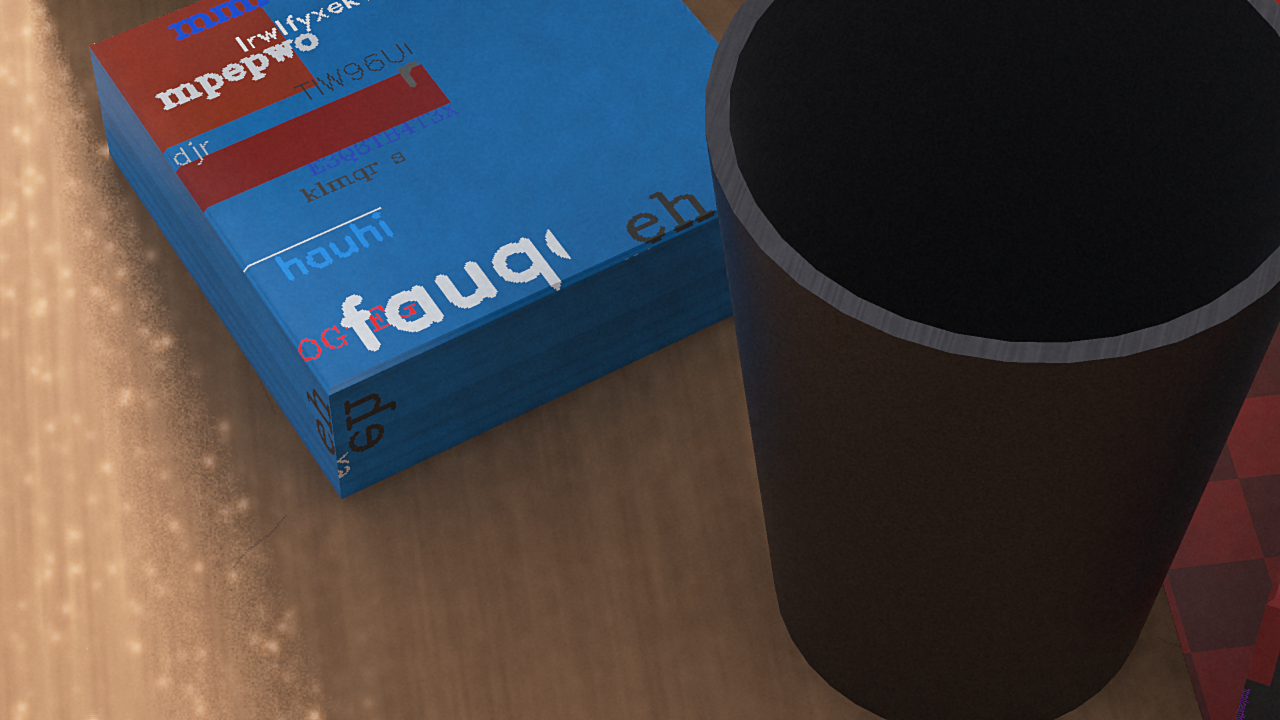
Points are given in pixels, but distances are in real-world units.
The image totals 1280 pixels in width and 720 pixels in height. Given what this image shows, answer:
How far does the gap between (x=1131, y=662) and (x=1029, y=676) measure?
0.092 feet

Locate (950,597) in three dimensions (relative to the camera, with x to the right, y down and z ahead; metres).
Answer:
(0.040, 0.031, 0.420)

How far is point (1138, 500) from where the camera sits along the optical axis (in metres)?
0.405

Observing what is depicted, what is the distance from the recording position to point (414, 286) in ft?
1.545

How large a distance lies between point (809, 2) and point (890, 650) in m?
0.089

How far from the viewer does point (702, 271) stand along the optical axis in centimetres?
48.8

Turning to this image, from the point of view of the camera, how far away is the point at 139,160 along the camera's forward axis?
0.504 metres

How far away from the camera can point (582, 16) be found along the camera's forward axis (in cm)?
50.5

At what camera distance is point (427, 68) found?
498 millimetres

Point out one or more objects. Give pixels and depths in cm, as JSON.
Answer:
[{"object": "box", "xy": [426, 200], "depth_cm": 48.1}]

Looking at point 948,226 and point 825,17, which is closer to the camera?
point 825,17

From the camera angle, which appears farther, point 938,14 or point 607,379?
point 607,379

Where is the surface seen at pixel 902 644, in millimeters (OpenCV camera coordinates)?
(35, 38, 435)

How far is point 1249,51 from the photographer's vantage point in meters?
0.409

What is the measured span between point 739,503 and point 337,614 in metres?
0.062

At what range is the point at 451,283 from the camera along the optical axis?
0.471m

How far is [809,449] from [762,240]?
1.47 inches

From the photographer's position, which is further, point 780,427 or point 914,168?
point 914,168
